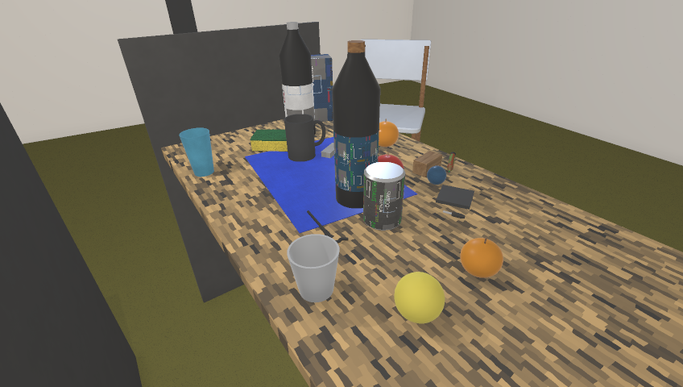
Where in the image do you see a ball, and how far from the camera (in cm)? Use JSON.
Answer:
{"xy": [419, 297], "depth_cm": 43.8}

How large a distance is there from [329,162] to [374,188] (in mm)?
317

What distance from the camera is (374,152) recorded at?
0.669 m

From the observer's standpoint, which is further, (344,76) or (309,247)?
(344,76)

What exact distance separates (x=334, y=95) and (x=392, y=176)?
17.8cm

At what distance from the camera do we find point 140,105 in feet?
3.407

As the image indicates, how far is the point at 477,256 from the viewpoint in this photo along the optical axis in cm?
51.5

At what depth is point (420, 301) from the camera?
437 millimetres

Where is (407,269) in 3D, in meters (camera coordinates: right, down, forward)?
(0.106, 0.123, 0.562)

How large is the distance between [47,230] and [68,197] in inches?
73.07

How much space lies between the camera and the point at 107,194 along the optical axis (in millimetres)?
2268

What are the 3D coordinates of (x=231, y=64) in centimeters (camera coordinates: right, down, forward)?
(-36.0, -42.3, 114.0)

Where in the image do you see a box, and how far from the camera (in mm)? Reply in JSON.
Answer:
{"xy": [322, 86], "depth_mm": 1113}

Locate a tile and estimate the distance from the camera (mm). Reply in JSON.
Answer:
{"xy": [455, 197], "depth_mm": 733}

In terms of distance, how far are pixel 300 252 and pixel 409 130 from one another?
150.7cm

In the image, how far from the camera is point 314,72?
108.5cm

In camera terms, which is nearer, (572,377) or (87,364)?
(572,377)

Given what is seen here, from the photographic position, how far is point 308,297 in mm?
503

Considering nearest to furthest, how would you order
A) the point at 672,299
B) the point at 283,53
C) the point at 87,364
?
the point at 672,299, the point at 87,364, the point at 283,53

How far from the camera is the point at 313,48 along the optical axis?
128.4 centimetres
